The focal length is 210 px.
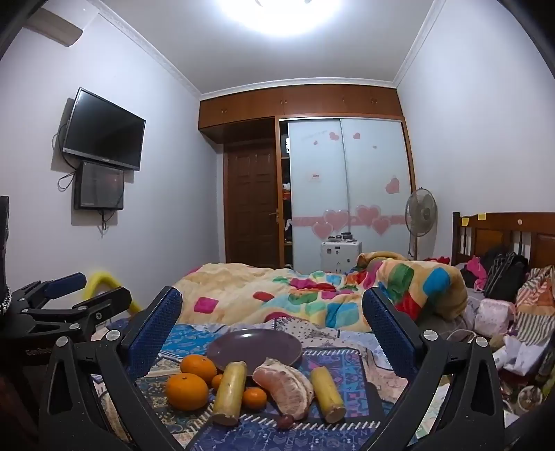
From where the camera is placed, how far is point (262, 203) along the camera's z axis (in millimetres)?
2905

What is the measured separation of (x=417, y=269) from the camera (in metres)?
0.621

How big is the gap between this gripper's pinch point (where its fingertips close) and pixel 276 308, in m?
0.574

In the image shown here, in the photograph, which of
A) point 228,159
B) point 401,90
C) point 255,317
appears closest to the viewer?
point 255,317

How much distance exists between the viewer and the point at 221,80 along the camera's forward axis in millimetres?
2074

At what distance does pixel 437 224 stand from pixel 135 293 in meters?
2.652

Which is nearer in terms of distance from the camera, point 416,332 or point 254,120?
point 416,332

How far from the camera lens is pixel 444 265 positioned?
536 mm

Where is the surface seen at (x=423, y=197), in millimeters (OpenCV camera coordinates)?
(1319, -284, 1512)

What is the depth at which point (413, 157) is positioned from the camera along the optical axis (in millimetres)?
1904

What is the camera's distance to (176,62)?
158.5 cm

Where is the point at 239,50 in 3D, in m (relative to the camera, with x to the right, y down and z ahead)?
(-0.310, -1.785, 1.560)

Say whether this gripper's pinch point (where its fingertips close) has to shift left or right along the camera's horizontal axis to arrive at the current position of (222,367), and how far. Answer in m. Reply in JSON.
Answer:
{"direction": "left", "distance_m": 0.090}

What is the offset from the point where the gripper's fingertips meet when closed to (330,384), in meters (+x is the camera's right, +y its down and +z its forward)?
(0.085, 0.191, 0.118)

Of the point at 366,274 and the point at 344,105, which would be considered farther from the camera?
the point at 344,105

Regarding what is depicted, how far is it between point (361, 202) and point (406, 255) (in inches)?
30.28

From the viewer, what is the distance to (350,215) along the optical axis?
213.5 cm

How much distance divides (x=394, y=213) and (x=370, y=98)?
1383mm

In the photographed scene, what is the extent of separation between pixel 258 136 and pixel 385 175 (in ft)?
5.699

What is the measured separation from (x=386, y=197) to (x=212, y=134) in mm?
2306

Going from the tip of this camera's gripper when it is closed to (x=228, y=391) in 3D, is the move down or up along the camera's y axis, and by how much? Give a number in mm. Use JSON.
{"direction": "down", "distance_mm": 186}

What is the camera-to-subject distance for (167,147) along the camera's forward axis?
6.003ft

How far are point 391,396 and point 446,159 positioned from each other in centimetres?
183.7

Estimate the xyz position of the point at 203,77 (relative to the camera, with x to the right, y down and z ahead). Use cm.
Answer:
(-78.8, -178.3, 194.6)

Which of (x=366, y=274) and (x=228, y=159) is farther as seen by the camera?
(x=228, y=159)

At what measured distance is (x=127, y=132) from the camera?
1193 millimetres

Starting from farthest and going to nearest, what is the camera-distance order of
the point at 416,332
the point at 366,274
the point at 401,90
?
the point at 401,90 → the point at 366,274 → the point at 416,332
